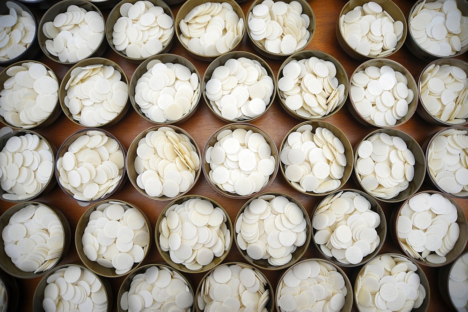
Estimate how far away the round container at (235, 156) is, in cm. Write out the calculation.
Edges: (202, 160), (278, 160)
True size ≈ 12.6 cm
Apparent size = 278 - 202 = 76 px
Focal length ≈ 380 px
Distance = focal length * true size / apparent size = 380 * 12.6 / 76 = 63.0 cm
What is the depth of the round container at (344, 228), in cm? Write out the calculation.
Edges: (348, 188), (348, 266)
True size ≈ 12.6 cm
Apparent size = 266 - 188 = 78 px
Distance = focal length * true size / apparent size = 380 * 12.6 / 78 = 61.4 cm
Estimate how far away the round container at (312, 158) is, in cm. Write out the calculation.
Edges: (316, 120), (316, 195)
True size ≈ 12.4 cm
Apparent size = 195 - 120 = 75 px
Distance = focal length * true size / apparent size = 380 * 12.4 / 75 = 62.8 cm
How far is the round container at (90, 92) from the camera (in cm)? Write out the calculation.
Edges: (58, 92), (129, 92)
True size ≈ 11.9 cm
Apparent size = 129 - 58 = 71 px
Distance = focal length * true size / apparent size = 380 * 11.9 / 71 = 63.7 cm
